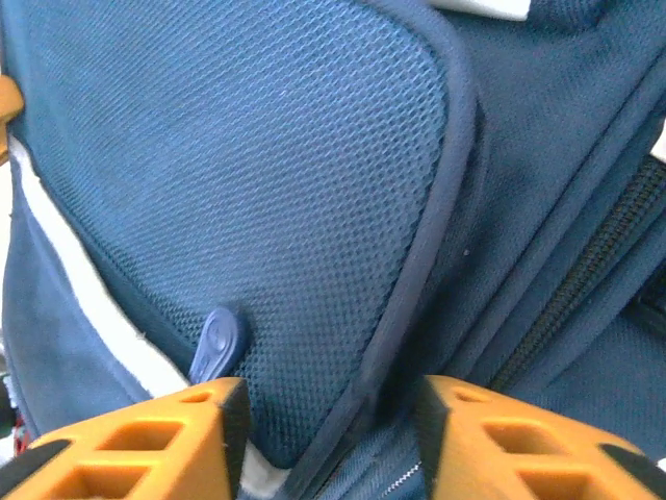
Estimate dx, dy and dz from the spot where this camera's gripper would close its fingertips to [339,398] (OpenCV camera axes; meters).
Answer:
(0.001, -0.001, -0.006)

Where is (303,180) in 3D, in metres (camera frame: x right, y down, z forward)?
(-0.006, -0.015, 0.090)

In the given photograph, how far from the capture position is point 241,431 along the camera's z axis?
0.085m

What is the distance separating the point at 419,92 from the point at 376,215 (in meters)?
0.024

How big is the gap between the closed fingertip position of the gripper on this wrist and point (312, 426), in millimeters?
8

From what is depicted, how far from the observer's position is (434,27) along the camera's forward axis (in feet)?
0.246

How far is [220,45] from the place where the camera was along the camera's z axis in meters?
0.101

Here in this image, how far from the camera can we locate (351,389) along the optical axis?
0.086 meters

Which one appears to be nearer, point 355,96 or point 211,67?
point 355,96

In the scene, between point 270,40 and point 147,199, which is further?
point 147,199

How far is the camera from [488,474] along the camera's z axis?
5.5 centimetres

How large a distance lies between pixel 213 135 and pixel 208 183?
1.2cm

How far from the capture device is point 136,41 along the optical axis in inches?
4.64

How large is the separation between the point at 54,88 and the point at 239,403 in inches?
5.52

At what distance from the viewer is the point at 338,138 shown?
3.34 inches

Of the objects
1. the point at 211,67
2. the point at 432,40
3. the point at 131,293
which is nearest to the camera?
the point at 432,40

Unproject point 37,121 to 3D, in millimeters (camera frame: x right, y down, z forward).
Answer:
(-118, -51, 164)

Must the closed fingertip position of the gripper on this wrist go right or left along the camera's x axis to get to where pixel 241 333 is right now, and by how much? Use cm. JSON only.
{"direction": "left", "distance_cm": 2.2}

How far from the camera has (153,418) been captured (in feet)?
0.235

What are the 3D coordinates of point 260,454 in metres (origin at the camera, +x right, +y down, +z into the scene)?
(-0.017, 0.049, 0.097)

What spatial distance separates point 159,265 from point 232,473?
6.5 centimetres

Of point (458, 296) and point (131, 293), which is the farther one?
point (131, 293)

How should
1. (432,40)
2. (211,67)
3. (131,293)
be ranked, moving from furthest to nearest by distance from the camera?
1. (131,293)
2. (211,67)
3. (432,40)

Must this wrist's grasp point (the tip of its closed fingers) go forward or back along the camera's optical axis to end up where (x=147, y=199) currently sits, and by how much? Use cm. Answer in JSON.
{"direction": "forward", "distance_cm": 2.7}

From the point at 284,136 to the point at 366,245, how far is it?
0.032m

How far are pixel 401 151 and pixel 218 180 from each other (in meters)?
0.050

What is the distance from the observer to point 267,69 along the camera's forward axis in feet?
0.308
